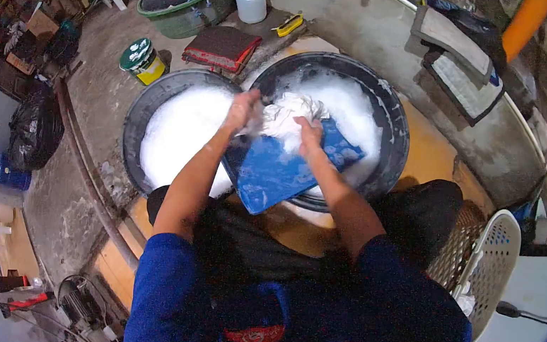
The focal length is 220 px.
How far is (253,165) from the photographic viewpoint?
528 millimetres

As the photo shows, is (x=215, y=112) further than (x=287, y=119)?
Yes

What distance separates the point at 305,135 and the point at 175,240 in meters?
0.39

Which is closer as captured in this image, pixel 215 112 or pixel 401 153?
pixel 401 153

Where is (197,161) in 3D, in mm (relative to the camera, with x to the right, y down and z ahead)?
(-133, -15, 363)

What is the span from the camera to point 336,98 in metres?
0.73

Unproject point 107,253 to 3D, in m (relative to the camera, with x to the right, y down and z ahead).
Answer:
(-0.795, 0.418, 0.766)

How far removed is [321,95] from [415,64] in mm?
420

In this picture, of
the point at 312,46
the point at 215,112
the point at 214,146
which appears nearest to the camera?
the point at 214,146

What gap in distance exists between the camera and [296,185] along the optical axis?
53.9cm

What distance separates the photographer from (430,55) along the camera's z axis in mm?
536

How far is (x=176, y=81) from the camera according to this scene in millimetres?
713

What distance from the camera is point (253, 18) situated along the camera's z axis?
850 millimetres

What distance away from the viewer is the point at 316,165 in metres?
0.49

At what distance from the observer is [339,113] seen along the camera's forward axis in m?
0.75

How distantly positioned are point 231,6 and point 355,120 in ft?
2.65

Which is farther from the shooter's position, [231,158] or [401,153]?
[401,153]

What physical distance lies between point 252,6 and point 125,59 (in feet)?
2.09

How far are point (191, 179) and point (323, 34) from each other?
934 millimetres

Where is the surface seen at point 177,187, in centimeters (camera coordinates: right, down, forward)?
(-15.0, 2.8, 31.9)

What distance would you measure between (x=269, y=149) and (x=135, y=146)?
21.85 inches

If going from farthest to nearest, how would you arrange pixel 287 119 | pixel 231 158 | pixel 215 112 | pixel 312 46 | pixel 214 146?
pixel 312 46 > pixel 215 112 > pixel 287 119 > pixel 231 158 > pixel 214 146

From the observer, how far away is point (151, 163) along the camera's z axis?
2.349 feet
